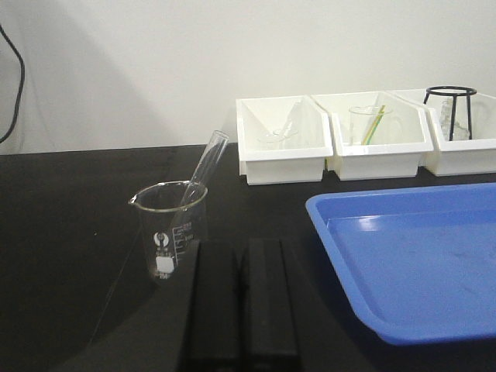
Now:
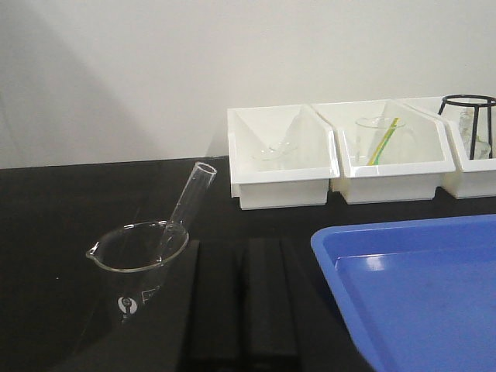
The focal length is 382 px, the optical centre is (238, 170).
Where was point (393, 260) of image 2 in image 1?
[376, 222]
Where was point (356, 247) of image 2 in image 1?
[344, 210]
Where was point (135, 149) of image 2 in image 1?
[153, 136]
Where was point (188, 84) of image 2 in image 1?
[201, 77]
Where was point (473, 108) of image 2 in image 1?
[452, 97]
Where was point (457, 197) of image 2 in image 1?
[437, 175]
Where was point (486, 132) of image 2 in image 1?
[466, 120]
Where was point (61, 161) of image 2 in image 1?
[87, 147]
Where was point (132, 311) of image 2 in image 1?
[164, 245]
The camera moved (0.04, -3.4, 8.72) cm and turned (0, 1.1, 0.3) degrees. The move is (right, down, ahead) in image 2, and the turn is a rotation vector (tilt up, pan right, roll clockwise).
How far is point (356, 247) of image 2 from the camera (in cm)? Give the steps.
In image 1: (344, 210)
Lens distortion: small
With the camera's turn undone = (344, 210) rotated by (0, -1.1, -0.3) degrees = (336, 209)
Parallax in y = 209 - 247 = -38 px
Pixels from centre = 209 - 170 = 39 px
Depth = (focal length × move down - pixels from centre × move ahead) / parallax = (382 × (-3.4) - 39 × 8.72) / (-38) = (-1298.8 - 340.08) / (-38) = -1638.88 / (-38) = 43.1 cm
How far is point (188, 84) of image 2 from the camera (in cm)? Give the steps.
In image 1: (201, 77)
Lens distortion: small
With the camera's turn undone = (201, 77) rotated by (0, -1.1, -0.3) degrees = (193, 77)
Parallax in y = 77 - 84 = -7 px, too small to triangulate
Estimated depth ≈ 76.4 cm
